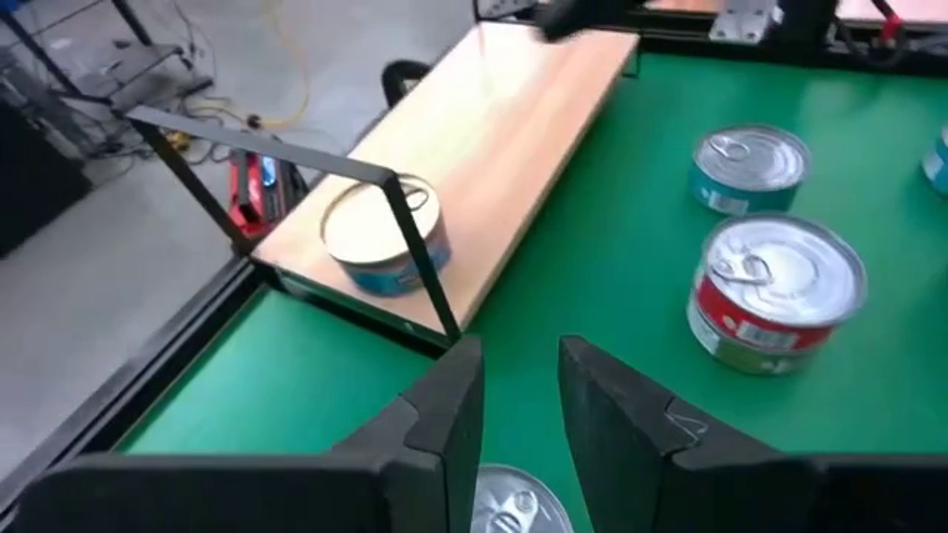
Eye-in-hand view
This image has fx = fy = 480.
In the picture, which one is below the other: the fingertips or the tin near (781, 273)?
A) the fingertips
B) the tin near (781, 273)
A
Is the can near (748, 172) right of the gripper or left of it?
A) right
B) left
A
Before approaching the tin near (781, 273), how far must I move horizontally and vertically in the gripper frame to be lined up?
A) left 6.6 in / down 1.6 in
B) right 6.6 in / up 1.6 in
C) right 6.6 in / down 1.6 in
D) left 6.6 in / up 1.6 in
C
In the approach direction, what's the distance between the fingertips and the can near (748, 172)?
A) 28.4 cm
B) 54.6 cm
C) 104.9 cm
A
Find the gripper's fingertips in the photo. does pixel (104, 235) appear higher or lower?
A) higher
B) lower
A
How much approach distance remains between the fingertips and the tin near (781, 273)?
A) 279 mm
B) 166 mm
B
